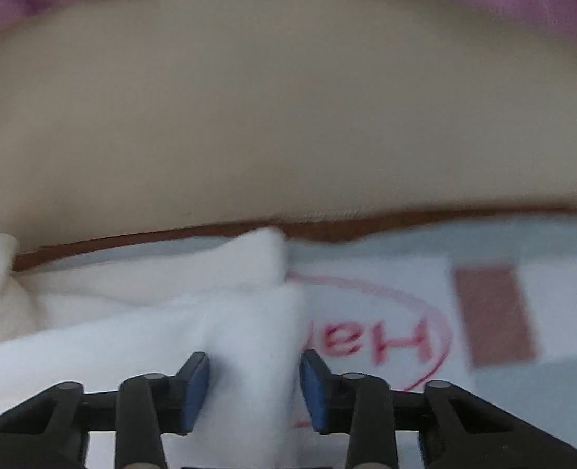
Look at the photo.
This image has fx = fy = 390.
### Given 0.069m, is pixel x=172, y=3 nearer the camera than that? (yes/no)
No.

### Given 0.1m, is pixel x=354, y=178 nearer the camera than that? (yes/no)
No.

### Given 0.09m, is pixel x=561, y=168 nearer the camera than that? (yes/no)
No.

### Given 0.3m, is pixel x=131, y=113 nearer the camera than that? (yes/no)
Yes.

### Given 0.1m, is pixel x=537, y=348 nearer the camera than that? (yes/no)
No.

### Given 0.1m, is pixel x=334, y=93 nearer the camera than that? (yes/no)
No.

